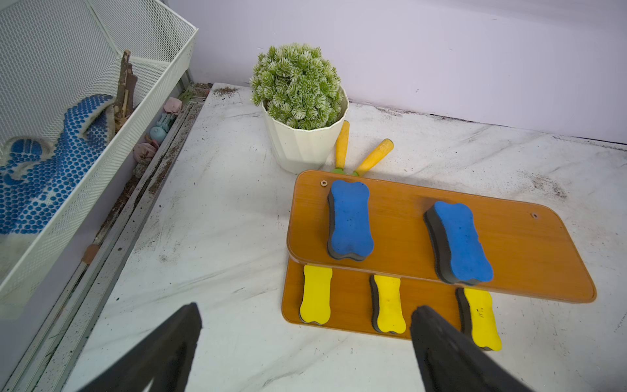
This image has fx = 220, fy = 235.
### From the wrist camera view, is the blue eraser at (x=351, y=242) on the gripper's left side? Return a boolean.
false

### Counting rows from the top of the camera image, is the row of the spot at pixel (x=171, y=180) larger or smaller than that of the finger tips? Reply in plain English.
The row number is smaller for the spot at pixel (x=171, y=180).

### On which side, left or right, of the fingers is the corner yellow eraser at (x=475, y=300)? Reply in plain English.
With respect to the fingers, the corner yellow eraser at (x=475, y=300) is located on the right.

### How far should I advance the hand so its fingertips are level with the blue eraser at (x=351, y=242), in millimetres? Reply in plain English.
The fingertips would come level with the blue eraser at (x=351, y=242) after a forward move of 88mm.

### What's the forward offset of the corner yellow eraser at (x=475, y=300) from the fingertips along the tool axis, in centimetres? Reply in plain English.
Only counting the approach direction, the corner yellow eraser at (x=475, y=300) is forward of the fingertip plane by 14.7cm.

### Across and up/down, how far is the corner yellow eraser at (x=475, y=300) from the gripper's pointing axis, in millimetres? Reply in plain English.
The alignment correction needed for the corner yellow eraser at (x=475, y=300) in the gripper's own frame is 233mm to the right and 174mm down.

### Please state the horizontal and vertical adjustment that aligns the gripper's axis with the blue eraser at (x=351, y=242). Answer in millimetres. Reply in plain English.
To center the blue eraser at (x=351, y=242) on the tool axis, the gripper moves 37mm to the right and 32mm down.

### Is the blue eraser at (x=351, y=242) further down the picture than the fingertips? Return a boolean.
False.

